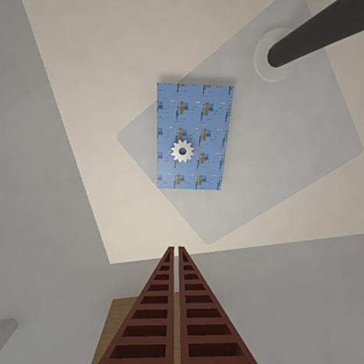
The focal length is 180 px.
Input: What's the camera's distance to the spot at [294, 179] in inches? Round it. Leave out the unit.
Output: 18
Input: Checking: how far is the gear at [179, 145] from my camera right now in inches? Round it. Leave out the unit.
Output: 15
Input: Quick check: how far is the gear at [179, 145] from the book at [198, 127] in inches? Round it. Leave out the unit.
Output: 2
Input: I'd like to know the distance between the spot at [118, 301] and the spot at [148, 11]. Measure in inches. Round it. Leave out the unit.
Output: 71
